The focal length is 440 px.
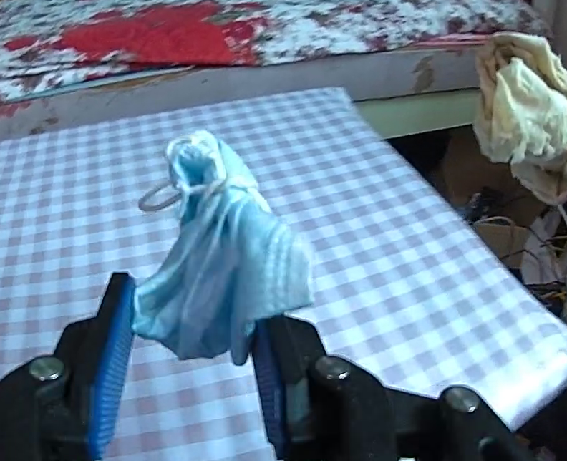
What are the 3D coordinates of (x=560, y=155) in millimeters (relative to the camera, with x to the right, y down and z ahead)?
(108, -24, 142)

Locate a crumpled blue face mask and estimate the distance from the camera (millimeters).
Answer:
(223, 260), 110 millimeters

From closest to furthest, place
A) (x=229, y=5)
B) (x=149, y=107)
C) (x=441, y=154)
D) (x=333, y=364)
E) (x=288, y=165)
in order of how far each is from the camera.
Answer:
1. (x=333, y=364)
2. (x=288, y=165)
3. (x=149, y=107)
4. (x=229, y=5)
5. (x=441, y=154)

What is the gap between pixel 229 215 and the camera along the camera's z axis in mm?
115

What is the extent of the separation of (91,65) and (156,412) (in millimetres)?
520

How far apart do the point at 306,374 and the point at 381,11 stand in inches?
31.98

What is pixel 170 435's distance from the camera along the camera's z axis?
259 millimetres

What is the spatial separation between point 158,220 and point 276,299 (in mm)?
338

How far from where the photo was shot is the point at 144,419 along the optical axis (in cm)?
26.6

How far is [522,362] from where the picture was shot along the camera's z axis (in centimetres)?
30.2

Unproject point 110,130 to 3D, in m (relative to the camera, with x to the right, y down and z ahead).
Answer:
(-0.229, -0.132, 0.542)

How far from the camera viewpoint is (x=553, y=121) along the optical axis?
135 millimetres

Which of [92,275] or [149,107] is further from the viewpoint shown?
[149,107]

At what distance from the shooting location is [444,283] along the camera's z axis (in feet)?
1.202

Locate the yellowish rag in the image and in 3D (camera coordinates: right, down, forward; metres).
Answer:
[538,124], at (0.092, -0.033, 0.133)

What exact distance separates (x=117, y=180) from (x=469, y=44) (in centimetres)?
76.9

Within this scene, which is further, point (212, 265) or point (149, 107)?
point (149, 107)

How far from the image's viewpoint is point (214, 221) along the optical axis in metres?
0.115

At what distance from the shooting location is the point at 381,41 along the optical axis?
2.383 ft
